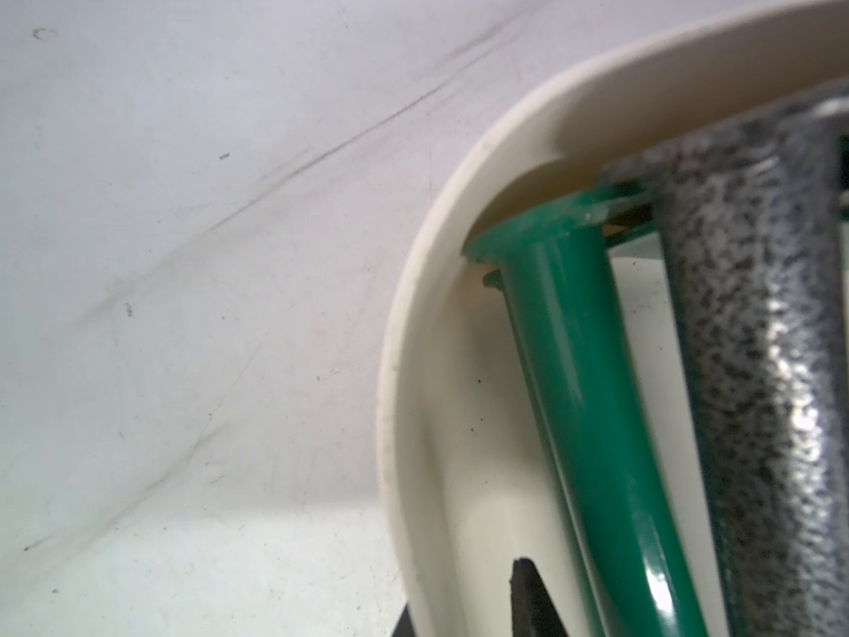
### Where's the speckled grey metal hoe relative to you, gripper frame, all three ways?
Right 1.5 in, up 3.2 in, back 0.2 in

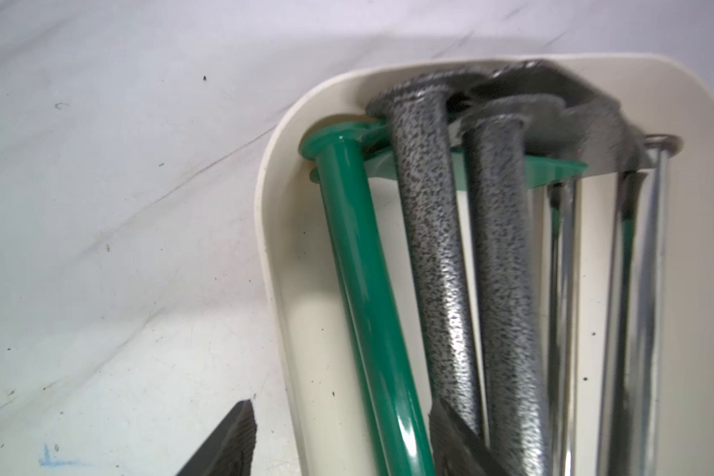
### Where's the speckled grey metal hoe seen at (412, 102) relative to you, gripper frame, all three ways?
Right 1.2 in, up 3.4 in, forward 2.1 in

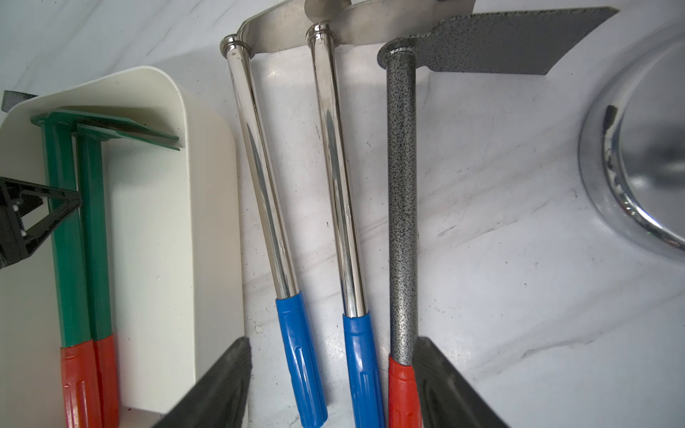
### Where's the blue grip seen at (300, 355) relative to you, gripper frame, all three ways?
Left 1.2 in, down 4.7 in, forward 3.1 in

